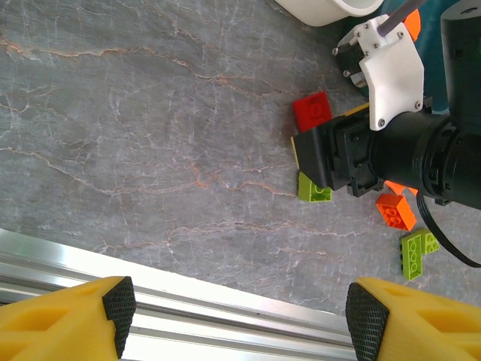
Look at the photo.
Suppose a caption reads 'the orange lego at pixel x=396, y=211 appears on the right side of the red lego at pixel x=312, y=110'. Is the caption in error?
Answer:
No.
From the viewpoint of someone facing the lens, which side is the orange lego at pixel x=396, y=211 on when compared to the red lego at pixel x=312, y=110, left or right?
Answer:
Left.
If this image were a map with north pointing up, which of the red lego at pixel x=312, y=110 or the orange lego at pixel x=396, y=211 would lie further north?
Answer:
The red lego.
